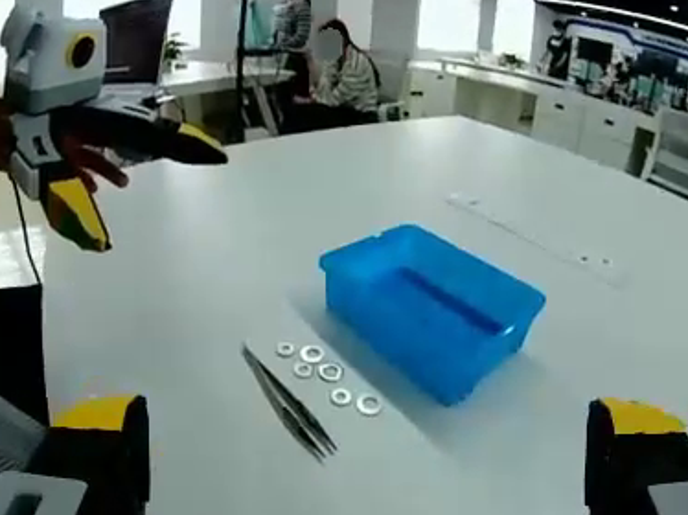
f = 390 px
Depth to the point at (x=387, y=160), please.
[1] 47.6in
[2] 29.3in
2
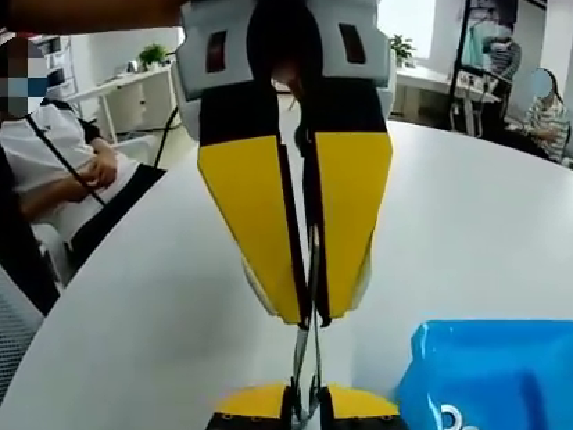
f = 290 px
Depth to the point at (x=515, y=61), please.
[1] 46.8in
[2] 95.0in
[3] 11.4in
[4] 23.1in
1
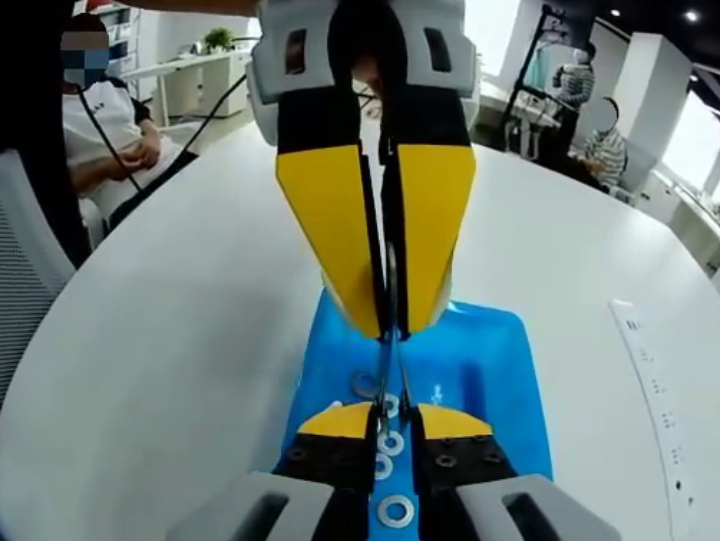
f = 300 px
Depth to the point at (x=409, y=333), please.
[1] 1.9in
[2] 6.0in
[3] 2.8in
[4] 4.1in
3
